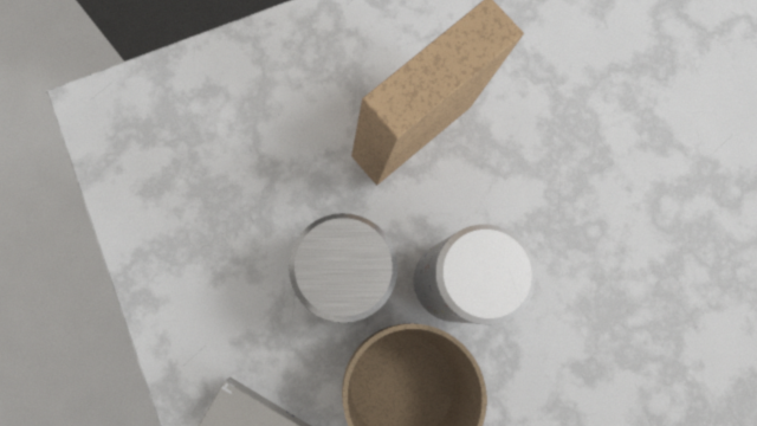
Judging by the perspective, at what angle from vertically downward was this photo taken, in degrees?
Approximately 9 deg
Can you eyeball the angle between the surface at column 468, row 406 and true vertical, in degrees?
Approximately 3 deg
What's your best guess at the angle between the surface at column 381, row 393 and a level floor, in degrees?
Approximately 0 deg
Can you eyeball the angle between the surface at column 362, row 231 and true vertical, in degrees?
Approximately 89 deg
